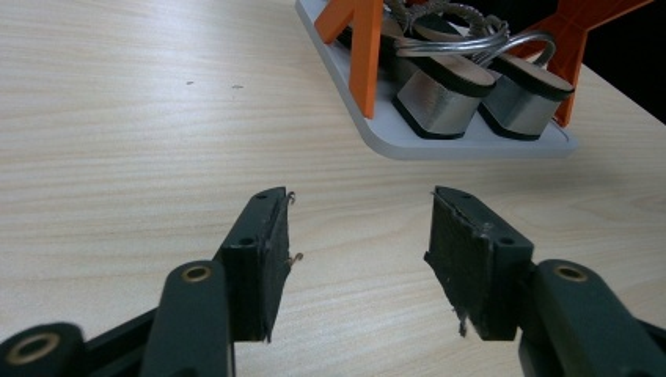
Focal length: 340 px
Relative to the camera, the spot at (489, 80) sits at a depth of 245 millimeters.
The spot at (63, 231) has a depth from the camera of 148 millimeters.
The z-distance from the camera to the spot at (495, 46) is 220 millimeters.
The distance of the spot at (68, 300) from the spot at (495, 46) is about 264 millimeters.
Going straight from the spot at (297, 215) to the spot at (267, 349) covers 72 millimeters.
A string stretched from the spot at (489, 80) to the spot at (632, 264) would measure 178 millimeters.
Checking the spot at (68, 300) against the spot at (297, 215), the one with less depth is the spot at (68, 300).
